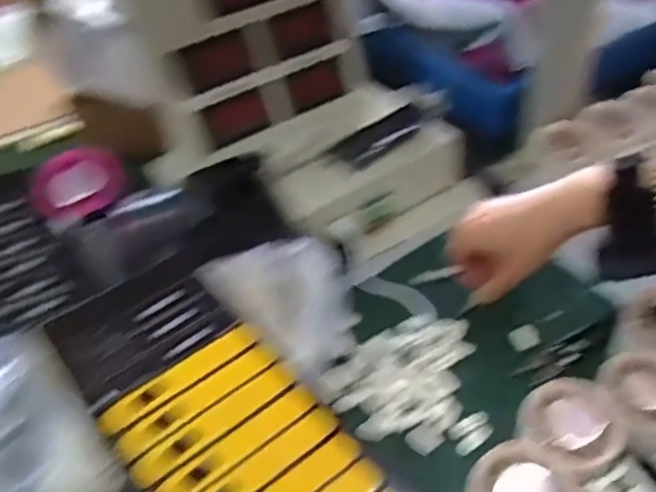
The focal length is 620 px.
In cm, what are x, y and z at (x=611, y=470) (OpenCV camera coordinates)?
(16.7, 13.2, 35.8)

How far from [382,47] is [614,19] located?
268 mm

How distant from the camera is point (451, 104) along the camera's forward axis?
2.334ft

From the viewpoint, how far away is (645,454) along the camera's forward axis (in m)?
0.369

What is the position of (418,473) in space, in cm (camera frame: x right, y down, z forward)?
(6.1, 15.3, 41.4)

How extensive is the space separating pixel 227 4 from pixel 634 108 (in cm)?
40.4

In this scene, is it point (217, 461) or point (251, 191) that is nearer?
point (217, 461)

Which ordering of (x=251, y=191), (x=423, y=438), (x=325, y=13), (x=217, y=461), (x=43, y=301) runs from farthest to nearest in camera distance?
(x=325, y=13) > (x=251, y=191) > (x=43, y=301) > (x=423, y=438) > (x=217, y=461)

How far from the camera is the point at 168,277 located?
16.88 inches

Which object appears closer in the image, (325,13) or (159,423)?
(159,423)

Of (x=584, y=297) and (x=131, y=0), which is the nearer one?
(x=584, y=297)

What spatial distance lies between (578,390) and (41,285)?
0.402 m

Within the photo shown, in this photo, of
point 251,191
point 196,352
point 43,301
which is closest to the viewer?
point 196,352

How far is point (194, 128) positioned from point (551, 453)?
0.402 metres

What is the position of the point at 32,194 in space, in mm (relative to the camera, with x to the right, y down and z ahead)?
(-238, -41, 508)

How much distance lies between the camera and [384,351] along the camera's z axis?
48.2cm

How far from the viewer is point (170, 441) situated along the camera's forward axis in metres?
0.344

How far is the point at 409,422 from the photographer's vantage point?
1.438 feet

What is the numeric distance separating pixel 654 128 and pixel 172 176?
46.9 centimetres

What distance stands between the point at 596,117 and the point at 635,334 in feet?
0.874

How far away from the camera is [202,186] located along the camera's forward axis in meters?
0.553

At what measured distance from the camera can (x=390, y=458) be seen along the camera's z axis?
1.378 feet

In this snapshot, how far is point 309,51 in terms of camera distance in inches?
23.89
